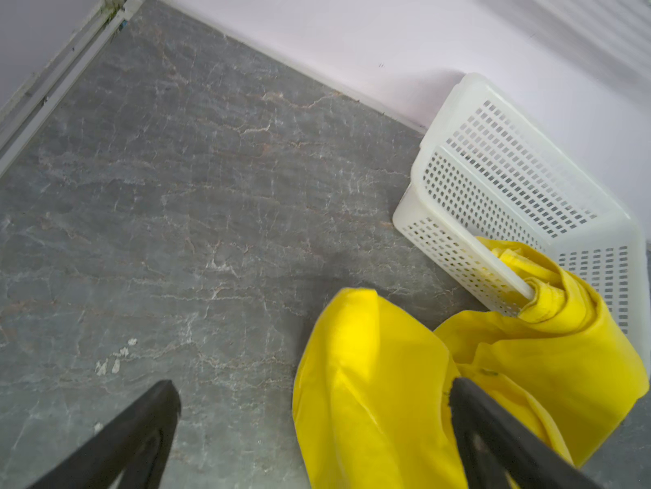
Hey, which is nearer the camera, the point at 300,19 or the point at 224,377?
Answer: The point at 224,377 is closest.
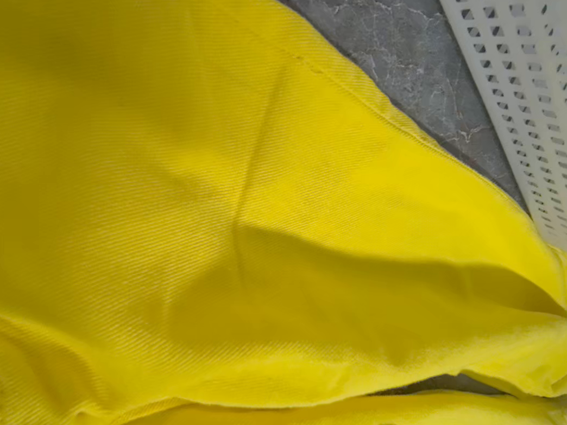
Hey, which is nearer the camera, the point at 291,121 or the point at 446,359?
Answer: The point at 291,121 is closest.
